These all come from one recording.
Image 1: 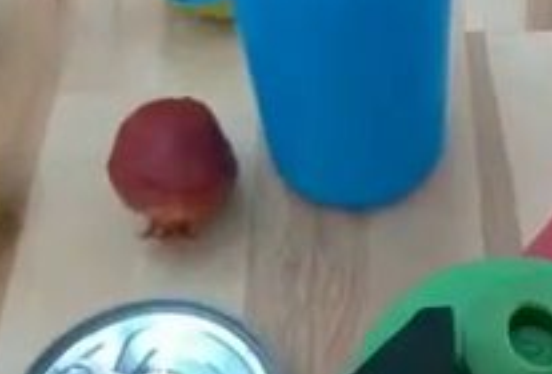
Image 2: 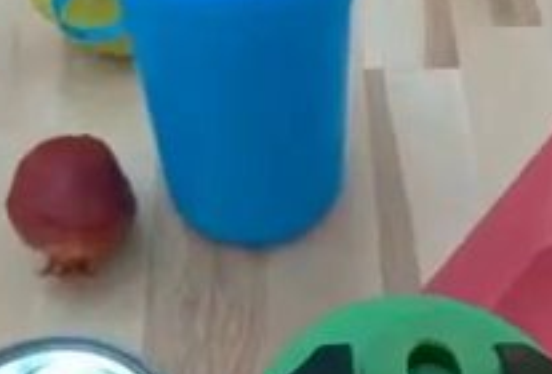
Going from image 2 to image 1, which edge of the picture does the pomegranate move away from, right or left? left
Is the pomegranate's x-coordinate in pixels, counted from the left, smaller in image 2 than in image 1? yes
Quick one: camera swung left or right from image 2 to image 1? left
